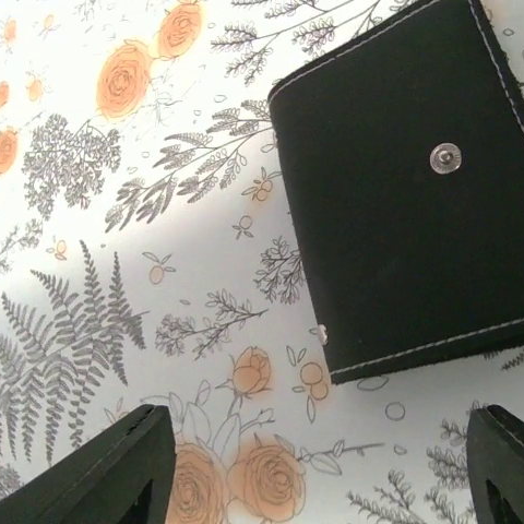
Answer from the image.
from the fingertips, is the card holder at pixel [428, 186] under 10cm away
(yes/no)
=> Yes.
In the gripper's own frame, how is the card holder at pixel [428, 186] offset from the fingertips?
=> 3.1cm to the right / 3.2cm up / 6.5cm forward.
